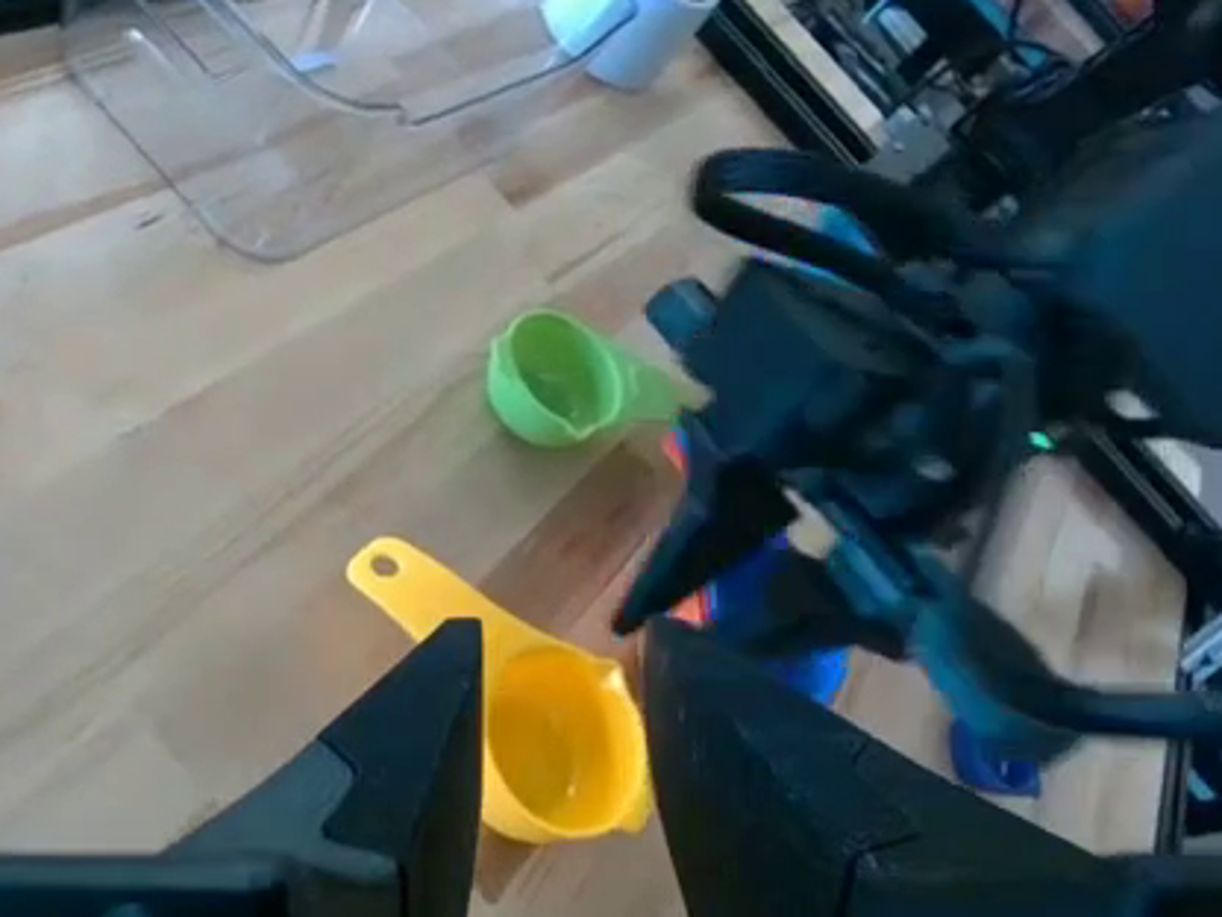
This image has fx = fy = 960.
Taking the green cup @ column 571, row 386 as the starting point, is the yellow cup @ column 562, row 730 up or down in the frame? Answer: down
Which horizontal direction should the handle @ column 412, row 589 be moved so that it is in the centre of the image, not off to one side? Answer: right
Given a maximum jaw aperture of 20 centimetres, is the green cup @ column 571, row 386 too wide to be grasped between the jaws? Answer: no
Ignoring left and right, is the yellow cup @ column 562, row 730 up or down from the handle in the picture? Answer: down
